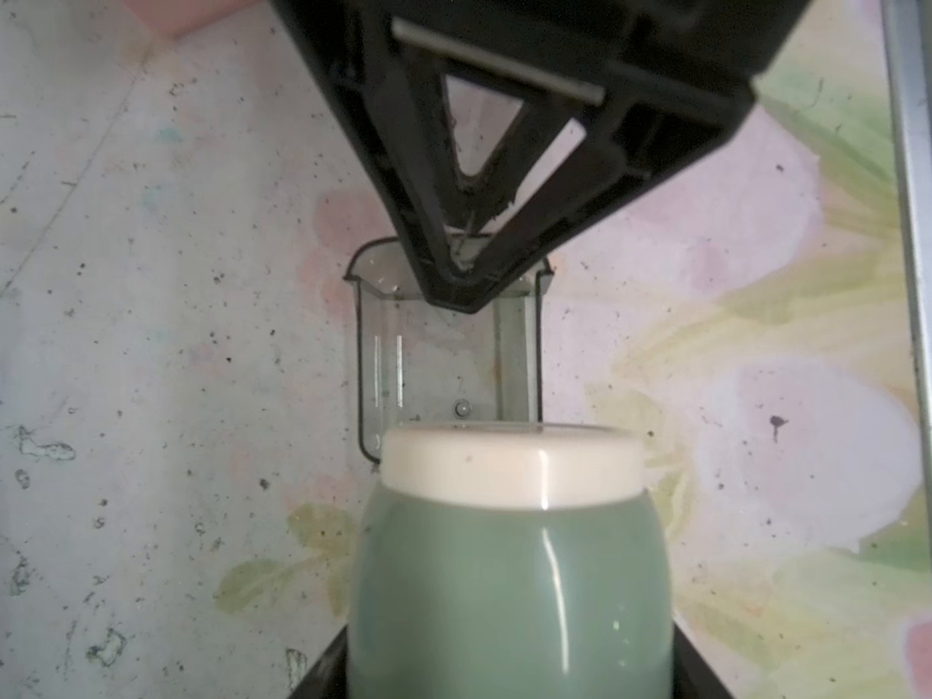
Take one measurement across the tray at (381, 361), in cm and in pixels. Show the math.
Actual span: about 6.3 cm
Opposite edges: (355, 352), (542, 339)
Apparent span = sqrt((542 - 355)^2 + (352 - 339)^2) = 187 px
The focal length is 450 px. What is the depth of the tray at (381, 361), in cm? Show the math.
Distance from the camera = focal length * actual span / apparent span = 450 * 6.3 / 187 = 15.2 cm
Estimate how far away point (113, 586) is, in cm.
15.0
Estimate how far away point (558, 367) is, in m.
0.148
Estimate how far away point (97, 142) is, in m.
0.159
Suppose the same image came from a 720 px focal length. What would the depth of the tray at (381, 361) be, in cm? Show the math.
Distance from the camera = focal length * actual span / apparent span = 720 * 6.3 / 187 = 24.3 cm
